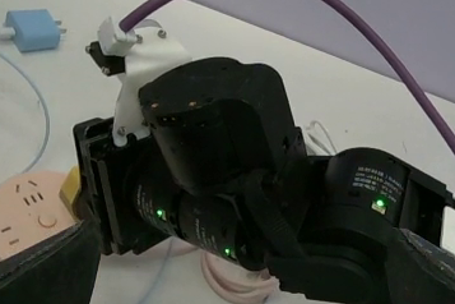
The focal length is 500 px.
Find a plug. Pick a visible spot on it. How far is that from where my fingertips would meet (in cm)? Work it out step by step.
Where the fingertips would meet: at (242, 236), depth ≈ 14.9 cm
Plug: at (32, 30), depth ≈ 53.7 cm
Forward = object depth - fingertip depth = 53.7 - 14.9 = 38.8 cm
Right of the fingertips ≈ -24.3 cm
Down from the fingertips ≈ -17.6 cm
Straight-line distance = sqrt(forward^2 + right^2 + down^2) = sqrt(38.8^2 + (-24.3)^2 + (-17.6)^2) = 49.0 cm
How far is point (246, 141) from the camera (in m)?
0.251
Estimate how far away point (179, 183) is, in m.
0.273
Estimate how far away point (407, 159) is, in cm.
81.7
